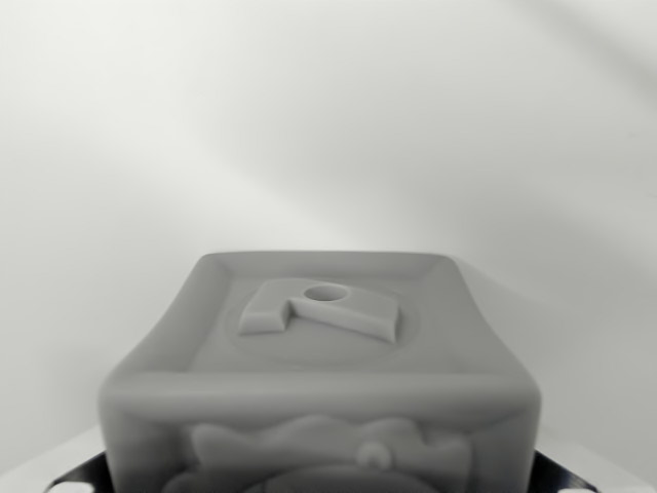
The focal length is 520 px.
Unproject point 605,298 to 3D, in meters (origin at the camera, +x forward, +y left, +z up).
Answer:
(0.113, -0.058, -0.011)

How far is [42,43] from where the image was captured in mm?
98

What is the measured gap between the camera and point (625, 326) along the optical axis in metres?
0.115

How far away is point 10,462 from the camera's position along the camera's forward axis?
0.125 metres

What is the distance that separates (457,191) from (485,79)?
2.2 centimetres

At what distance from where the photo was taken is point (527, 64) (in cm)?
9.9

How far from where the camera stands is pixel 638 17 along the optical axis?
0.097m

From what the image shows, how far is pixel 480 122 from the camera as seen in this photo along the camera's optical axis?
0.335 feet

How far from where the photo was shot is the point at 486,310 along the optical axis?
0.373ft

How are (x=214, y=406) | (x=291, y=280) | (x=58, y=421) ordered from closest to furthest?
(x=214, y=406) < (x=291, y=280) < (x=58, y=421)

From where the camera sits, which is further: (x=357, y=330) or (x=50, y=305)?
(x=50, y=305)

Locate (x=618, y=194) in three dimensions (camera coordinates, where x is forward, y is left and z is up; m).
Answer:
(0.106, -0.057, 0.011)

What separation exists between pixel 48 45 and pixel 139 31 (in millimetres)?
17

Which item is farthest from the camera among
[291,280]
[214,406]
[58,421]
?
[58,421]

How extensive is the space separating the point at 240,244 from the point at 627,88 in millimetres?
82

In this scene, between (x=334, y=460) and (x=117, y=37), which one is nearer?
(x=334, y=460)

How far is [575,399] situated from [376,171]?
70 millimetres

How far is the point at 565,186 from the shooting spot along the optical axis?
10.6 centimetres

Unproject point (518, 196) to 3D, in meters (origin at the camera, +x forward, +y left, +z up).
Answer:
(0.106, -0.037, 0.010)

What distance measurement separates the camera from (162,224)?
10.8cm

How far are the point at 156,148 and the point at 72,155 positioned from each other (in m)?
0.017

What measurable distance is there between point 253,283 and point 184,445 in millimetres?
37

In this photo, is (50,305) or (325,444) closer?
(325,444)
